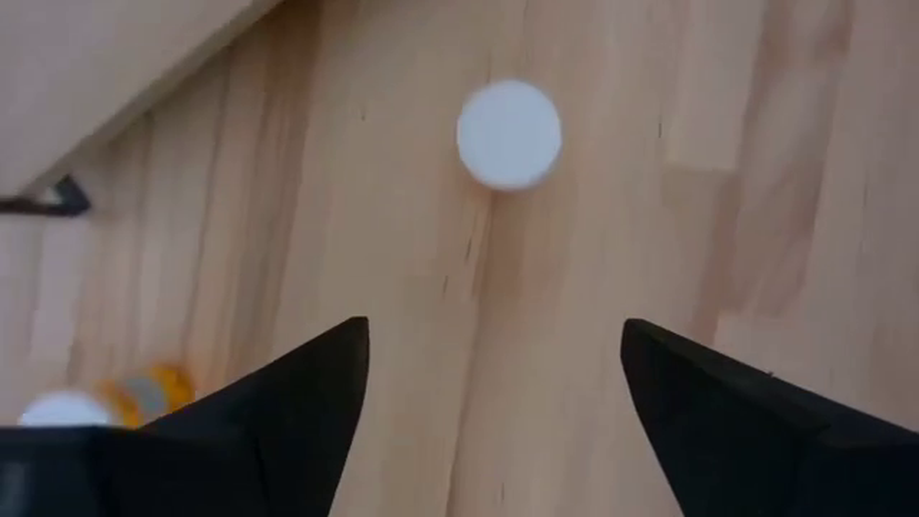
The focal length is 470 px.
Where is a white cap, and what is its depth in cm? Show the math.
Location: (509, 124)
Endpoints: (509, 81), (509, 190)
Size in pixels = 190 - 81 = 109 px
Actual size ≈ 4.5 cm
Distance from the camera = focal length × actual size / size in pixels = 470 × 4.5 / 109 = 19.4 cm
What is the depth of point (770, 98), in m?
0.261
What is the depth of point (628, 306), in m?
0.266
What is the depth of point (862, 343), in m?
0.267
